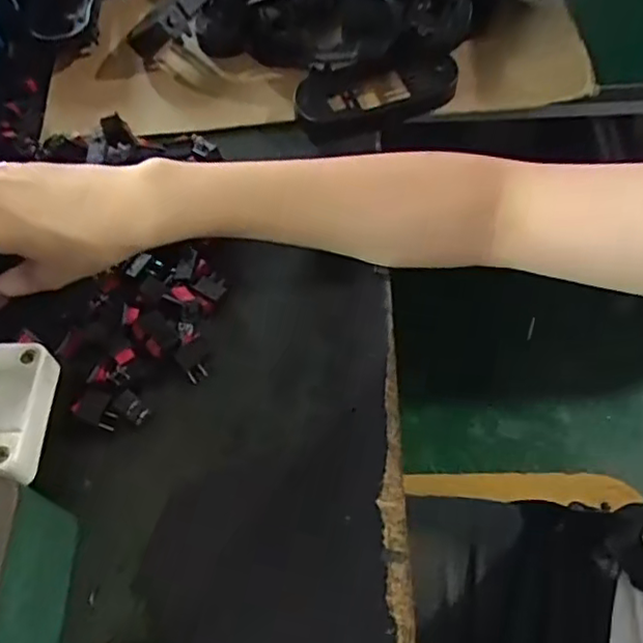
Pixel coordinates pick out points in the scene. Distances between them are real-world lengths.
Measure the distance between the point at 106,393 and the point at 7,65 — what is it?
0.284 meters

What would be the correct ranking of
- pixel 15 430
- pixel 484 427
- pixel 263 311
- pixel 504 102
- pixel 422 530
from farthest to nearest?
1. pixel 484 427
2. pixel 422 530
3. pixel 504 102
4. pixel 263 311
5. pixel 15 430

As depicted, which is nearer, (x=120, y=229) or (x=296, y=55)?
(x=120, y=229)

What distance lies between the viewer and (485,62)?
0.461m

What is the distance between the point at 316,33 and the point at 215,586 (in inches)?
14.55

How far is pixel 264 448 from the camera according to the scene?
1.160 ft

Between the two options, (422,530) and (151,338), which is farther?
(422,530)

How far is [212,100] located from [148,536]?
29.2cm

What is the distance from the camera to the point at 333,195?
1.190 ft

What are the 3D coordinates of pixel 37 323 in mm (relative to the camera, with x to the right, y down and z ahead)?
(-166, 1, 384)

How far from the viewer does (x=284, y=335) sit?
1.259 ft

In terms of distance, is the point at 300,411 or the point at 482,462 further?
the point at 482,462

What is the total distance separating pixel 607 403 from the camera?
3.602 feet

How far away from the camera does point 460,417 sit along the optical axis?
3.583 ft

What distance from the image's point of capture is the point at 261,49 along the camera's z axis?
48.9 centimetres

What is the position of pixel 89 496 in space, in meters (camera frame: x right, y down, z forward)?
(-0.120, 0.091, 0.341)

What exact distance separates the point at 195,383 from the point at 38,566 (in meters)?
0.119

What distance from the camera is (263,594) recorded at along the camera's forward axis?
1.029 ft

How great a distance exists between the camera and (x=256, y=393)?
0.369 meters

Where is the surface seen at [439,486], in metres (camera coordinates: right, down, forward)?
(0.114, 0.160, 0.637)

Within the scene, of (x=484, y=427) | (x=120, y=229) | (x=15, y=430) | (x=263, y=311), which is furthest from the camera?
(x=484, y=427)

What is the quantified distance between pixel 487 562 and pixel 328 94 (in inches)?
14.15

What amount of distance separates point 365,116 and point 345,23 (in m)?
0.068
